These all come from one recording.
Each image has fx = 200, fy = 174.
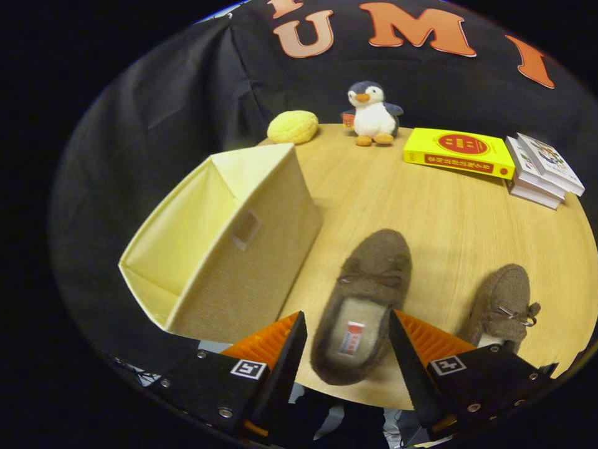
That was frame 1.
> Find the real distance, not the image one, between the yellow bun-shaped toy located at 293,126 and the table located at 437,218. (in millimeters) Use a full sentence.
As the crow flies, the yellow bun-shaped toy located at 293,126 to the table located at 437,218 is 502 millimeters.
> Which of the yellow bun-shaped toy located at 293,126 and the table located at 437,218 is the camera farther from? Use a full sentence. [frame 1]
For the yellow bun-shaped toy located at 293,126 versus the table located at 437,218, the deeper object is the yellow bun-shaped toy.
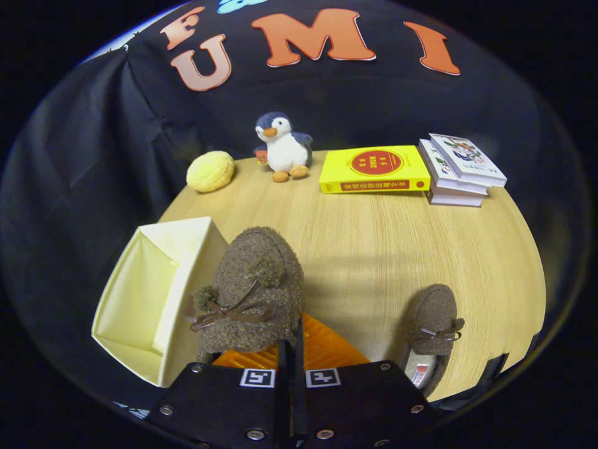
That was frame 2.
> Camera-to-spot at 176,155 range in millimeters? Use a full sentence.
The estimated depth of the spot at 176,155 from the camera is 930 millimeters.
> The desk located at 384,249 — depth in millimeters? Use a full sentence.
The camera is separated from the desk located at 384,249 by 353 millimeters.
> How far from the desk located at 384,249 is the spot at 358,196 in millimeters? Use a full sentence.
In the real scene, the spot at 358,196 and the desk located at 384,249 are separated by 170 millimeters, point to point.
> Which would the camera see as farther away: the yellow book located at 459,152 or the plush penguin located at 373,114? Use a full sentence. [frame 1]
When the yellow book located at 459,152 and the plush penguin located at 373,114 are compared by camera distance, the farther is the plush penguin.
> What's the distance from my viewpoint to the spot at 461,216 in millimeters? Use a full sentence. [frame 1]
The distance from the camera to the spot at 461,216 comes out to 272 millimeters.
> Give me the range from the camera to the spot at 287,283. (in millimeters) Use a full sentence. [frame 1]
The spot at 287,283 sits 286 millimeters from the camera.
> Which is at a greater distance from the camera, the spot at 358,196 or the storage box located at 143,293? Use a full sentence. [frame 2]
Of the spot at 358,196 and the storage box located at 143,293, the camera is farther from the spot at 358,196.
